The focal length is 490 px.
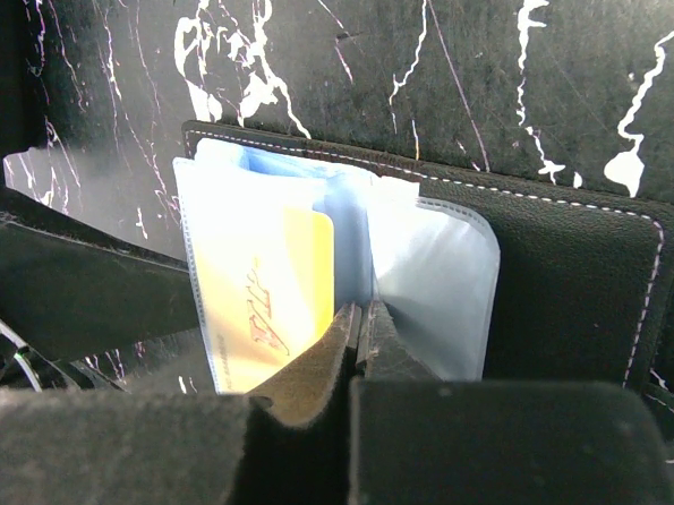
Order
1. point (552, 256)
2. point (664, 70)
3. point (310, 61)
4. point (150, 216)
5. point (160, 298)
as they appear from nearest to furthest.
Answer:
1. point (664, 70)
2. point (552, 256)
3. point (310, 61)
4. point (160, 298)
5. point (150, 216)

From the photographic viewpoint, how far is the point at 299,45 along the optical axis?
141 millimetres

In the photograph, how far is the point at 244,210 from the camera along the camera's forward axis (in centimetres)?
15.6

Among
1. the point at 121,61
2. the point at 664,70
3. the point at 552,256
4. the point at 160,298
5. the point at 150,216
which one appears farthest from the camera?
the point at 150,216

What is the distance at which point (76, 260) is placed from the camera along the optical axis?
0.526 feet

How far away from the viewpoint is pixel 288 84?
5.86 inches

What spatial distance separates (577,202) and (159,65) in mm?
161

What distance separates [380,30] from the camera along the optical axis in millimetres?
121

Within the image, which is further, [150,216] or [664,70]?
[150,216]

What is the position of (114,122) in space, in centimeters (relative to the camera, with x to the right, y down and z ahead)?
(-9.8, -5.8, 23.0)

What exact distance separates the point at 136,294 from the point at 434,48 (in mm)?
123

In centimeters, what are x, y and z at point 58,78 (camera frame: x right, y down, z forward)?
(-13.6, -8.6, 25.6)

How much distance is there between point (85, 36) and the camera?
0.733 ft

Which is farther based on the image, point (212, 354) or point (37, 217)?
point (212, 354)

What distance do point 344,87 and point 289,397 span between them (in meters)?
0.089

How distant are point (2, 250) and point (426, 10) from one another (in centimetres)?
13.9

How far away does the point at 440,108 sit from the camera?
0.117 m

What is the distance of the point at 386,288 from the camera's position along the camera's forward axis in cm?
13.6

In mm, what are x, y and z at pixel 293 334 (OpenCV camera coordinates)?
(-13, 27, 162)

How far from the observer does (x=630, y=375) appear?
0.103 metres

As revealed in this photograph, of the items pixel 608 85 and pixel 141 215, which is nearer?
pixel 608 85

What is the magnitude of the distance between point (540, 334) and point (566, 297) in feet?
0.042
